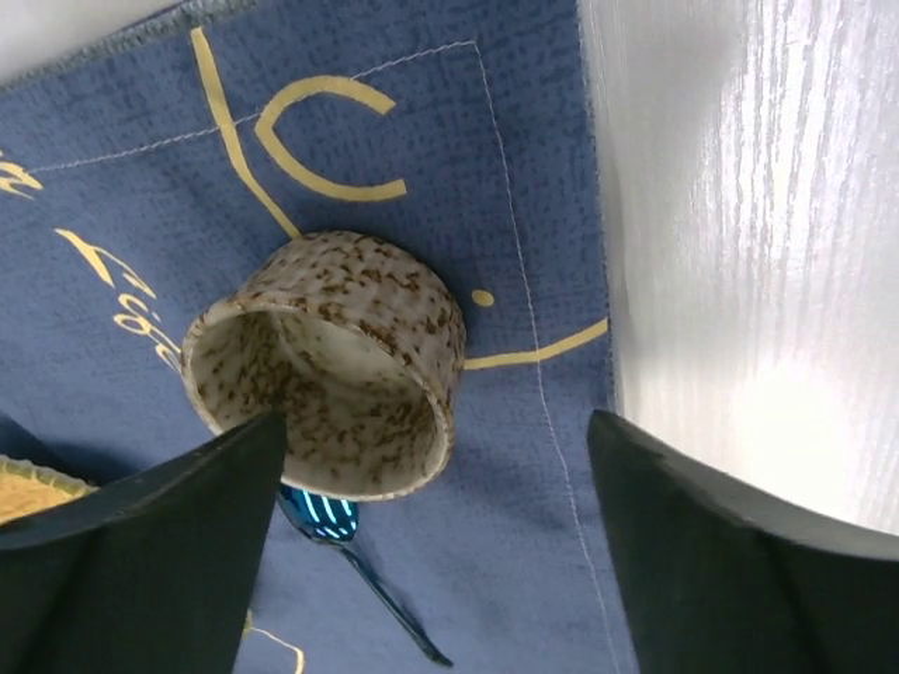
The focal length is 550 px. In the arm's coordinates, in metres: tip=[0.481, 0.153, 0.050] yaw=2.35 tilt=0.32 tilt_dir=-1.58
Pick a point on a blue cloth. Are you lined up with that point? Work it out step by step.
Blue cloth: at (148, 188)
Spot straight below the gripper: (435, 416)
Gap right in the picture ≈ -0.087 m
Gap up in the picture ≈ 0.048 m
Picture right, in the arm's axes = (cos(yaw), sin(yaw)) = (cos(2.35), sin(2.35)) = (-0.703, 0.711)
Picture up, in the arm's axes = (-sin(yaw), cos(yaw)) = (-0.711, -0.703)
Move = gap right × picture right + gap up × picture up = -0.087 × (-0.703, 0.711) + 0.048 × (-0.711, -0.703) = (0.027, -0.096) m
New position = tip + move = (0.481, 0.153) + (0.027, -0.096) = (0.508, 0.057) m
Distance to move = √(0.027² + (-0.096)²) = 0.100 m
Lined up (within 0.02 m)? 0.100 ≥ 0.02, so no
